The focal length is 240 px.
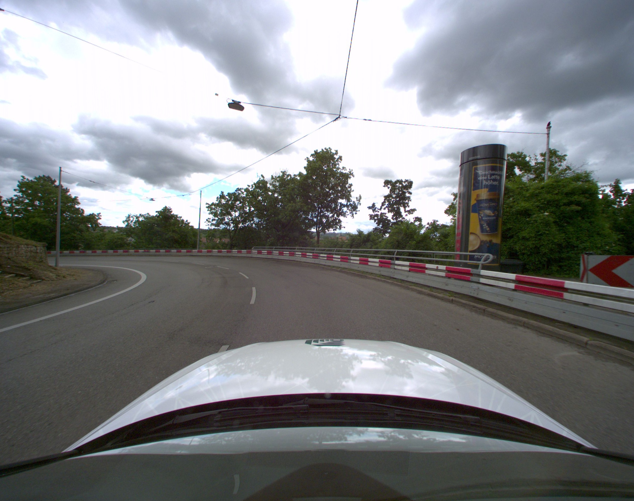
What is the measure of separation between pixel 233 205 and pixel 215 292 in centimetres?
2356

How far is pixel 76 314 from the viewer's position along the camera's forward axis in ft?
20.6

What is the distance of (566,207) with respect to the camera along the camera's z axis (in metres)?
11.1

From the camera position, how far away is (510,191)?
12.7 metres

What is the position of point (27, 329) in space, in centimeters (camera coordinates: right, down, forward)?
(-631, 170, 509)

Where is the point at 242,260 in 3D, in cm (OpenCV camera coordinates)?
(-833, 117, 2504)

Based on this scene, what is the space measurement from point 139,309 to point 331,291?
554 cm

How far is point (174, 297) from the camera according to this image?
807 cm

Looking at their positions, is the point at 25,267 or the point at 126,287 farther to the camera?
the point at 25,267

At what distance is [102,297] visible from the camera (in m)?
8.84

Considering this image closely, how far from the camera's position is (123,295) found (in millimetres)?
9012

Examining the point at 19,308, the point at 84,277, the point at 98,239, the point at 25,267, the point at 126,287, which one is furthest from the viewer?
the point at 98,239

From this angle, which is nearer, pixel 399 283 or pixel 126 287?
pixel 399 283

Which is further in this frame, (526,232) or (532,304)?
(526,232)

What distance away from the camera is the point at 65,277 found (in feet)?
44.7

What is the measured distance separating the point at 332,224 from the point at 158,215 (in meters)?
35.2

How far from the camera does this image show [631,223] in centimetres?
1260

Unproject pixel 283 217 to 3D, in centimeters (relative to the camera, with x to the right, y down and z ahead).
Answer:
(-428, -359, 2703)

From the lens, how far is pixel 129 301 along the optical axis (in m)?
7.67

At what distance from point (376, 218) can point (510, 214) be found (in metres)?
14.1

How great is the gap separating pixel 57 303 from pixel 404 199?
960 inches

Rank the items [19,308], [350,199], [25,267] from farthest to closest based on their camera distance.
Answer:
[350,199] > [25,267] > [19,308]

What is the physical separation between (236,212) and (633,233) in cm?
3340
